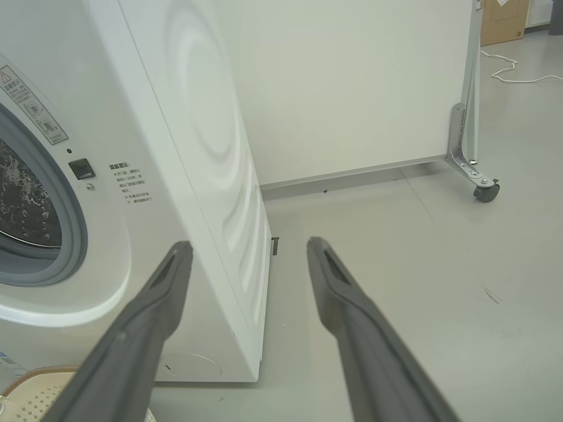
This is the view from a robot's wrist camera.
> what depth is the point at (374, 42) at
76.7 cm
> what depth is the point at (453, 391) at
48.2 cm
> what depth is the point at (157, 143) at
27.4 cm
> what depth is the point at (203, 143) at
39.1 cm
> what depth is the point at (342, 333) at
8.7 cm
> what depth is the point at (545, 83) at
144.9 cm
